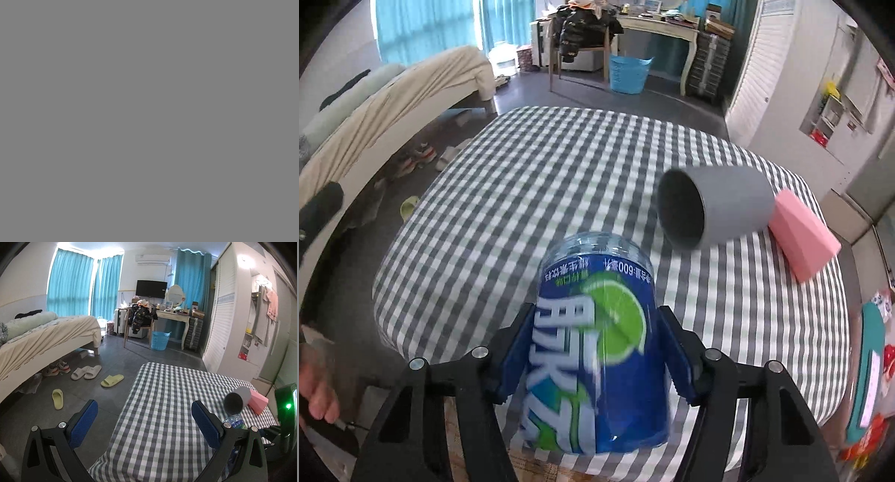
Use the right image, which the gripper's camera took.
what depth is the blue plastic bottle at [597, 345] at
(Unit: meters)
0.078m.
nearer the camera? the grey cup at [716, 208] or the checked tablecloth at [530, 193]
The grey cup.
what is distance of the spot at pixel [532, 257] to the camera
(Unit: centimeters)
18.9cm.
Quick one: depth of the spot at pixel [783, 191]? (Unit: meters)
0.187m.
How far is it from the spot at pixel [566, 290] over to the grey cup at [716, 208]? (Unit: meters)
0.119m.
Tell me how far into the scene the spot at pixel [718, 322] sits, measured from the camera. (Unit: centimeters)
16.4cm.
